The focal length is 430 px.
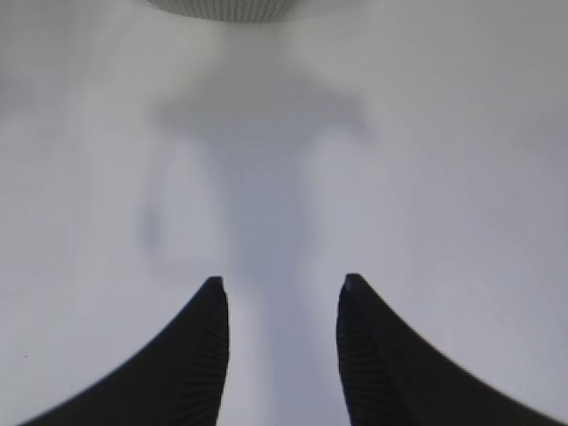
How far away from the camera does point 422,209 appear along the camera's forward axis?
386 millimetres

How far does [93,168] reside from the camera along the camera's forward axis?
35.4 centimetres

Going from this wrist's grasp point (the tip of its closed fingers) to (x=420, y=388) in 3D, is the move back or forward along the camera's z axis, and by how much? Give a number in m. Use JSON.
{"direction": "back", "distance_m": 0.053}

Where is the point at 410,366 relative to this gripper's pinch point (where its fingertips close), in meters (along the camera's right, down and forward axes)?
(0.022, 0.004, -0.046)

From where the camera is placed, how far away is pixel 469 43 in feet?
1.30

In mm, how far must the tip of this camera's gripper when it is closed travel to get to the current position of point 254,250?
247

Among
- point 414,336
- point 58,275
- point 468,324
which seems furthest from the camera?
point 468,324

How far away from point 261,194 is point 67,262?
0.536ft

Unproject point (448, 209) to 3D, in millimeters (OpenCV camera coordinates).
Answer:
(145, 11, 389)

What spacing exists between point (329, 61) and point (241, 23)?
0.08m

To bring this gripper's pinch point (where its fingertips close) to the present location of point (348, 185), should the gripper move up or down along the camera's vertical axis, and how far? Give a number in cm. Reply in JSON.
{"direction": "up", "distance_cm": 3.5}

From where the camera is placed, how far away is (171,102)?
0.36 metres

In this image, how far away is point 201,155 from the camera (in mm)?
365

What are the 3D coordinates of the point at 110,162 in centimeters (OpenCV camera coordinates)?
(-14.3, -2.8, 35.6)

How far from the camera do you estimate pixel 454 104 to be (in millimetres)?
394

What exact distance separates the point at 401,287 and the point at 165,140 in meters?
0.24

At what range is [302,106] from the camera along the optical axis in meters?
0.38

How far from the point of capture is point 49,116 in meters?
0.35

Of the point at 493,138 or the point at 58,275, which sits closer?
the point at 58,275

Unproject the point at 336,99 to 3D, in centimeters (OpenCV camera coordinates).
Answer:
(4.5, -8.5, 38.1)

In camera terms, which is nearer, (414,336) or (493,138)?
(414,336)

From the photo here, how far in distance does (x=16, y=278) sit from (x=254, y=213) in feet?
0.63

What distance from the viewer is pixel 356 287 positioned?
0.11m

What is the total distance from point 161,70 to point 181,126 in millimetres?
49

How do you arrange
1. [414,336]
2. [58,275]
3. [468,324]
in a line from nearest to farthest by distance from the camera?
[414,336] → [58,275] → [468,324]

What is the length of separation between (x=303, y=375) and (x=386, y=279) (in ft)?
0.35
